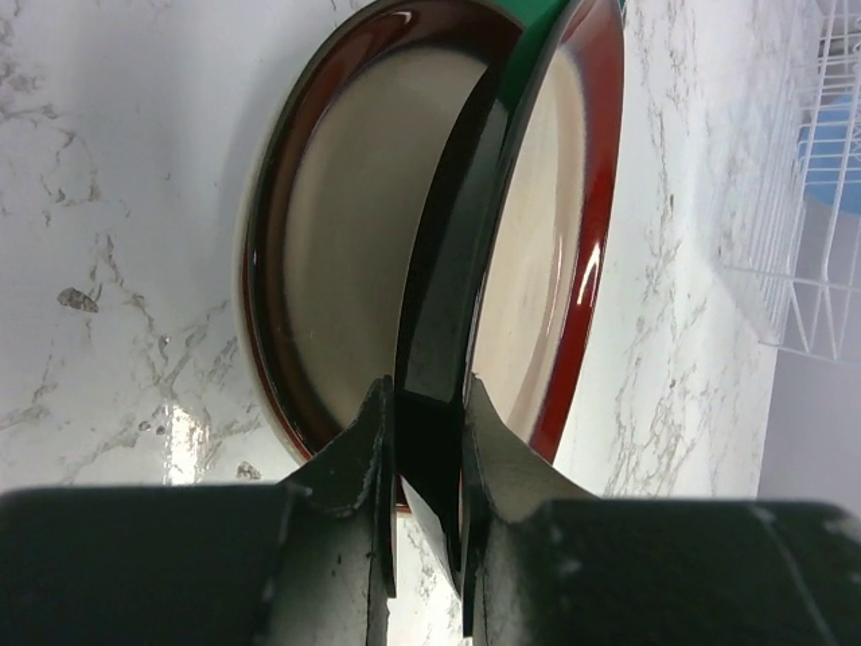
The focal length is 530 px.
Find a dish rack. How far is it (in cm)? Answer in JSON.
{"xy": [814, 198], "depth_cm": 65.5}
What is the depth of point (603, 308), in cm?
37.4
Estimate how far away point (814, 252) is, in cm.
75.0
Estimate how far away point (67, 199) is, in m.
0.15
